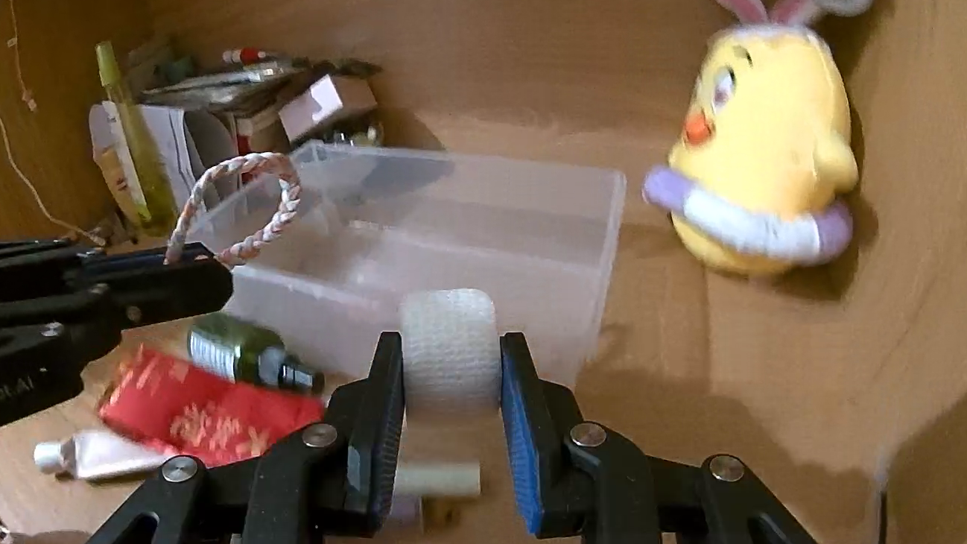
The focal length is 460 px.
In a camera frame with z pointing forward, is the z-offset from the white gauze tape roll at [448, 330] to the dark green bottle at [225, 346] negative or positive?
Positive.
To check whether a tray fits between them, you run a ruler from the white gauze tape roll toward the red packet at [167, 404]. Which way in the picture does it point, right or left?
Left.
Suppose a coordinate system puts the white gauze tape roll at a higher x than the red packet at [167, 404]. Toward which image side, right or left, does x increase?
Right.
Which direction should the dark green bottle at [225, 346] be pushed, toward the camera or away from the camera, so it ends up the same distance from the lens as the white gauze tape roll?
Toward the camera.
